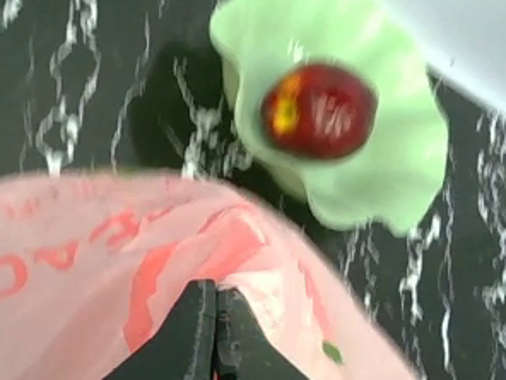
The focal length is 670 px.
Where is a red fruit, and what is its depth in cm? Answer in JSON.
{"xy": [320, 108], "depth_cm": 47.0}
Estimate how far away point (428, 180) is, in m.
0.519
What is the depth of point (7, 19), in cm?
41.5
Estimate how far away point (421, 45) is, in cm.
69.3
